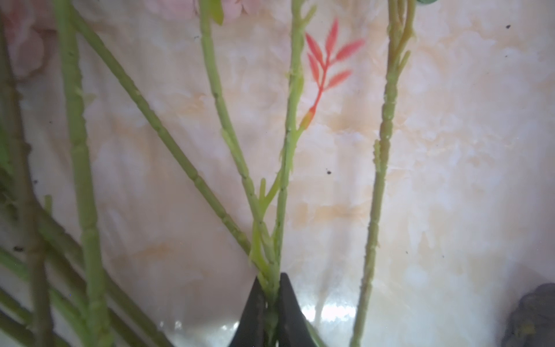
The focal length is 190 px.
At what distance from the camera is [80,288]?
0.090 m

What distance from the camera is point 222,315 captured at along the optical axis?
102mm

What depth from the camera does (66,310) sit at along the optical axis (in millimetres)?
89

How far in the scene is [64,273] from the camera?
89mm

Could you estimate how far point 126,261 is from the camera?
0.095 meters

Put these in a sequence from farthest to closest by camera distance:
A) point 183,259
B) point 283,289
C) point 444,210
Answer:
point 444,210 > point 183,259 > point 283,289

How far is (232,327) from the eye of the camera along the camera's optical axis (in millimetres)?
103

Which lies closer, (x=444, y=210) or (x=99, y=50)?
(x=99, y=50)

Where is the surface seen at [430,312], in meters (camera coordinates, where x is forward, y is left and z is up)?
(0.124, -0.102, -0.083)

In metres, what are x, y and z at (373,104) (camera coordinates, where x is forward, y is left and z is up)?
(0.122, -0.065, 0.040)

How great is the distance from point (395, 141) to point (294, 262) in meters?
0.095

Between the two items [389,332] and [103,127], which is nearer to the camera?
[103,127]

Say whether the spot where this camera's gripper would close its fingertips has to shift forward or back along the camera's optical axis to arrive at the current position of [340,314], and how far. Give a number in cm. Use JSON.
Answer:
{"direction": "forward", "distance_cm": 2.0}

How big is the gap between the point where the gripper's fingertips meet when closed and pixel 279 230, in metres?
0.026

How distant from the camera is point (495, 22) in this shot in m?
0.142

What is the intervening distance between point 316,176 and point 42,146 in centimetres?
13.6

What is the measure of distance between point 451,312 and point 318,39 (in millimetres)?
184

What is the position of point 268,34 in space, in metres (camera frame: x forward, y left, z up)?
(0.112, 0.001, 0.075)

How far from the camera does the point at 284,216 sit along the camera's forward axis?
0.361 feet

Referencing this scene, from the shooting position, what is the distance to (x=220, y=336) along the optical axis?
0.102 metres

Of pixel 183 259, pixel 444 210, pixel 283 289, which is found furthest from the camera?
pixel 444 210

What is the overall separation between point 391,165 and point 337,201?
0.139 ft

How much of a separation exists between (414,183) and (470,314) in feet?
0.298

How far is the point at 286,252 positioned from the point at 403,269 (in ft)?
0.252

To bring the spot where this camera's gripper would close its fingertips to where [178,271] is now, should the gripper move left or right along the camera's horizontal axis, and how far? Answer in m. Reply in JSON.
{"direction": "left", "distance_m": 0.046}

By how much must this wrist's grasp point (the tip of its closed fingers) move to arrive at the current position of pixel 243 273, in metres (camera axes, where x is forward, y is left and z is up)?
(0.011, 0.014, 0.001)

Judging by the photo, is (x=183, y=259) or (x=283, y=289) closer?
(x=283, y=289)
